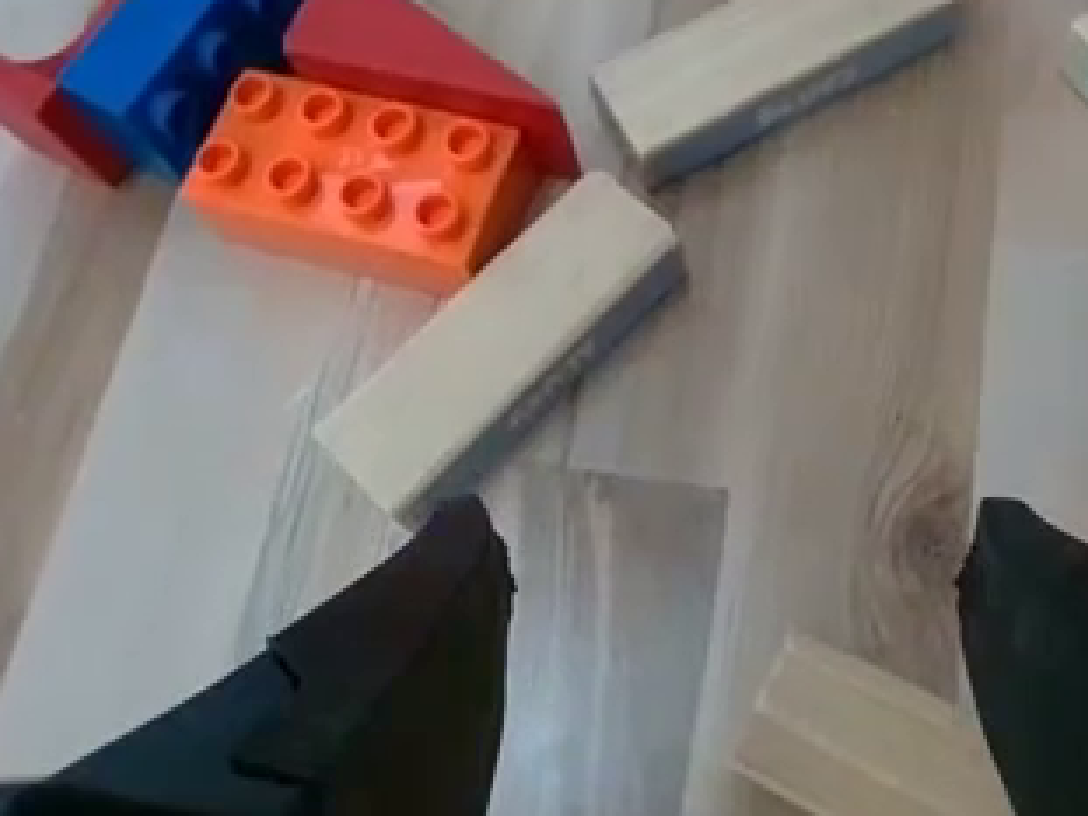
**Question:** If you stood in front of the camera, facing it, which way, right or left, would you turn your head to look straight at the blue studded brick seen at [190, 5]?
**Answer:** right

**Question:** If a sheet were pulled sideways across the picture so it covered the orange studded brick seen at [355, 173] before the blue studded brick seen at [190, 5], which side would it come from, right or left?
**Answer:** right

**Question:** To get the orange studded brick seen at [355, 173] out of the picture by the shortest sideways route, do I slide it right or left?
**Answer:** left

